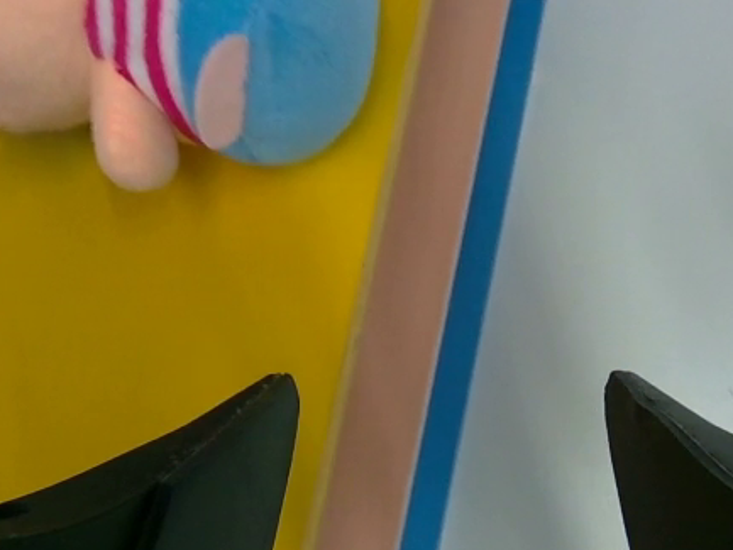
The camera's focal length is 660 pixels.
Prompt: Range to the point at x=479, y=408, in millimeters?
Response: approximately 480 millimeters

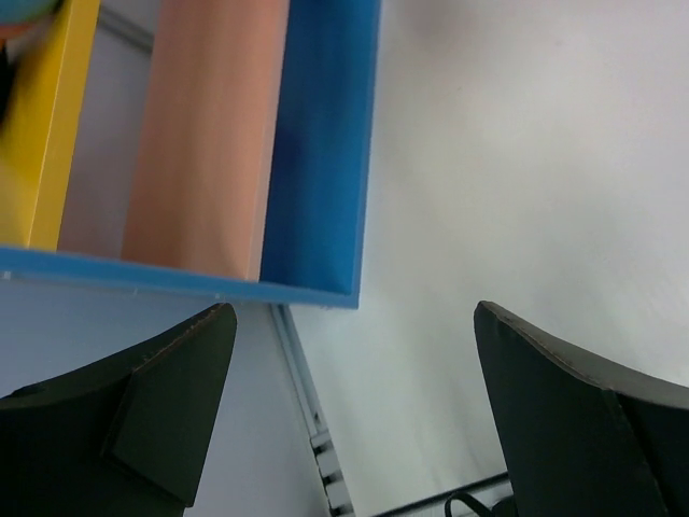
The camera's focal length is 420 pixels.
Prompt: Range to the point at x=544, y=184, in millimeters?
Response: approximately 326 millimeters

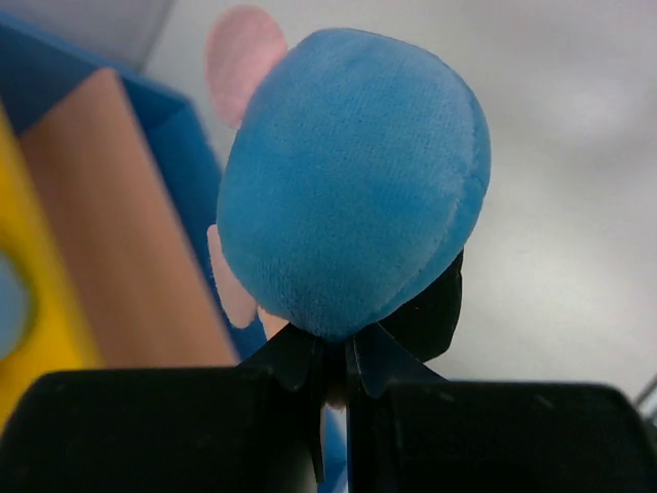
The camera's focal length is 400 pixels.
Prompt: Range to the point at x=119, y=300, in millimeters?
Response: approximately 419 millimeters

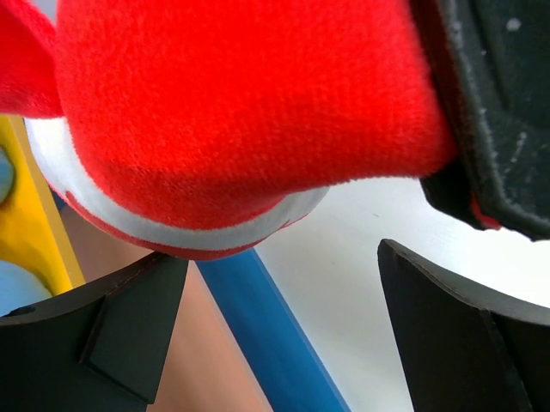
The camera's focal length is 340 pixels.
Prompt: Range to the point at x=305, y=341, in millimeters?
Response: approximately 460 millimeters

